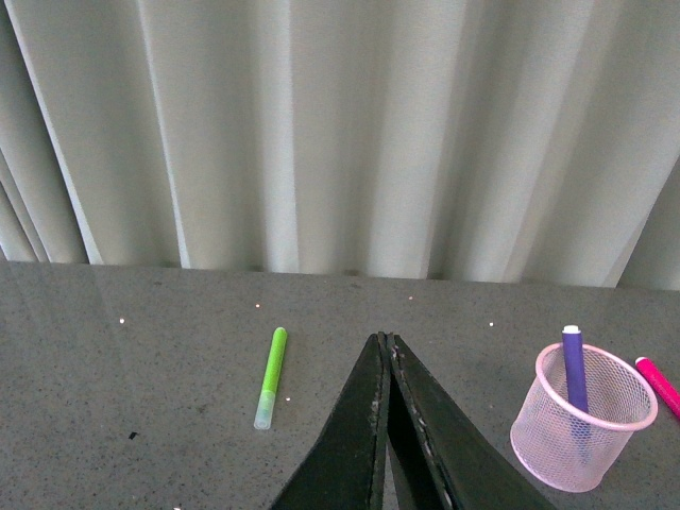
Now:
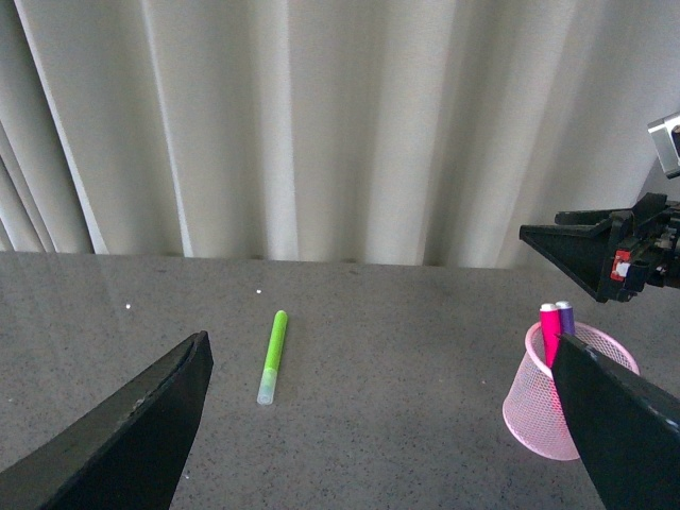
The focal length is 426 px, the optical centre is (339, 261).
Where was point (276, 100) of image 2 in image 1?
[277, 108]
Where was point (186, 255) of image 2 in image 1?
[183, 266]
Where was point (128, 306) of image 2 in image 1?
[121, 321]
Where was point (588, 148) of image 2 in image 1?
[600, 159]
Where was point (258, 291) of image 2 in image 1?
[257, 306]
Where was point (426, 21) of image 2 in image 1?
[434, 28]
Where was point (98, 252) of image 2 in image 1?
[92, 262]
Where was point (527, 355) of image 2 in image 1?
[537, 379]
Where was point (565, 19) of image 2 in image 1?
[580, 27]
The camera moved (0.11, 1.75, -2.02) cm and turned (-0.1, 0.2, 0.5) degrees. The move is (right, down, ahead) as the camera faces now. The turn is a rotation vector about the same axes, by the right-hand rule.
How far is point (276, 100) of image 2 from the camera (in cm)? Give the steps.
Same point in image 1: (277, 108)
Lens distortion: small
With the camera's turn undone = (277, 108) rotated by (0.1, -0.2, -0.5) degrees = (274, 108)
Shift in y = 108 - 100 = 8 px, too small to triangulate
Estimated depth ≈ 51.9 cm
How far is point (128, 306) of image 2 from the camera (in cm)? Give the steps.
Same point in image 1: (121, 321)
Lens distortion: small
With the camera's turn undone = (121, 321) rotated by (0.1, -0.2, -0.5) degrees = (120, 322)
Shift in y = 322 - 306 = 16 px
Pixels from centre = 322 - 261 = 61 px
Depth = (focal length · move down - pixels from centre · move ahead) / shift = (426 · 1.75 - 61 · (-2.02)) / 16 = (745.5 - (-123.22)) / 16 = 868.72 / 16 = 54.3 cm
